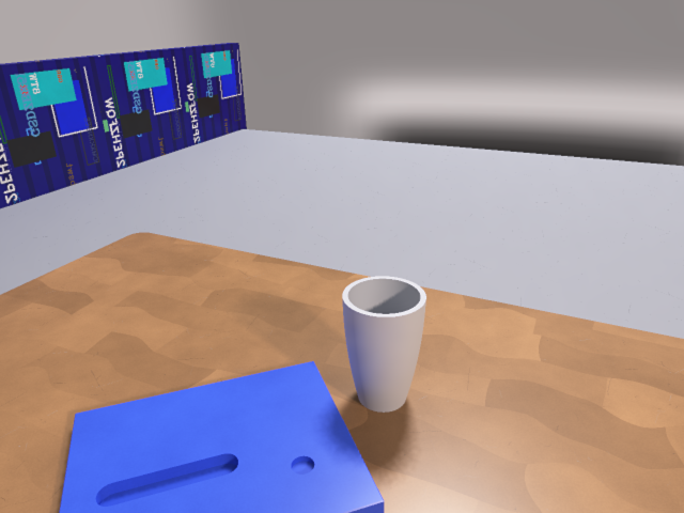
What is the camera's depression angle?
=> 25°
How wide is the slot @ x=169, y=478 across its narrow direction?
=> 1.4cm
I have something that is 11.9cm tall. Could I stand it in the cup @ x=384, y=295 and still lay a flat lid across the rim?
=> nope
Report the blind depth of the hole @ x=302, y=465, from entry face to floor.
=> 0.3cm
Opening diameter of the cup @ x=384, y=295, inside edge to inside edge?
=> 3.9cm
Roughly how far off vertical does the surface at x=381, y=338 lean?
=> 3°
